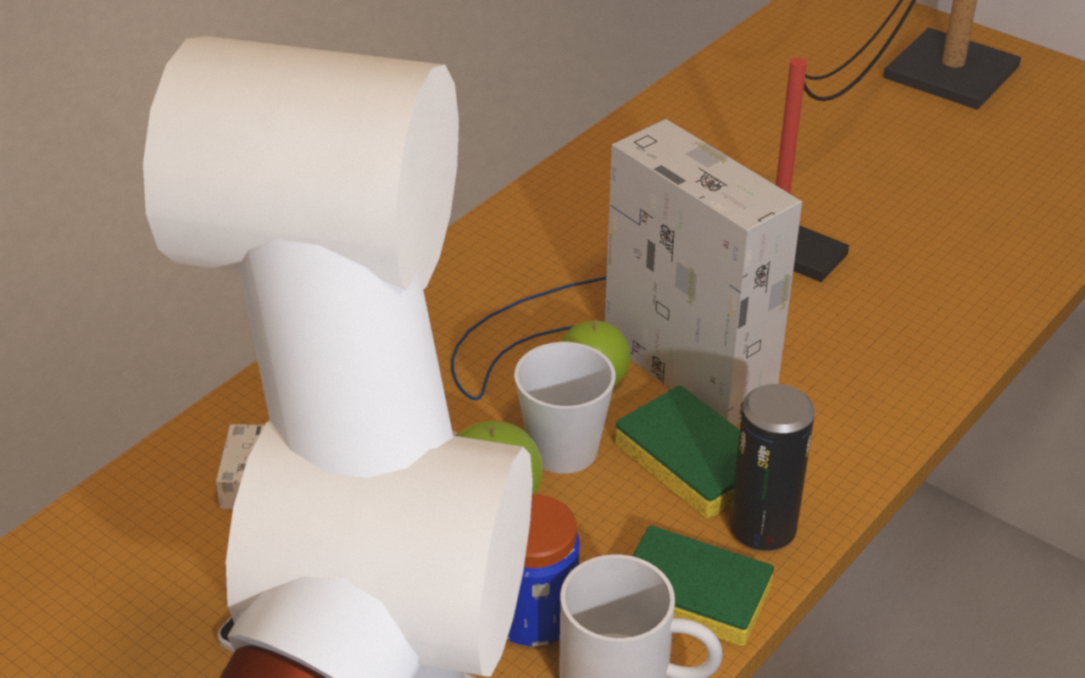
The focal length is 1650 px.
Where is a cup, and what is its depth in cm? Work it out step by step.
Pixel: (564, 385)
Opposite edges: (558, 342), (583, 469)
Size in pixels = sqrt((583 - 558)^2 + (469 - 342)^2) = 129 px
Real size ≈ 10.5 cm
Depth = focal length * real size / size in pixels = 1650 * 10.5 / 129 = 134.3 cm
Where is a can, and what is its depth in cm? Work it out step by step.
Pixel: (770, 466)
Opposite edges: (735, 463), (805, 471)
Size in pixels = sqrt((805 - 735)^2 + (471 - 463)^2) = 70 px
Real size ≈ 5.2 cm
Depth = focal length * real size / size in pixels = 1650 * 5.2 / 70 = 122.6 cm
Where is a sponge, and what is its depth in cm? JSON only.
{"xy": [684, 447], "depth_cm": 133.2}
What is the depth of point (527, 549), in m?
1.147
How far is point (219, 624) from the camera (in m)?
1.223
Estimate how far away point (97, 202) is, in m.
2.862
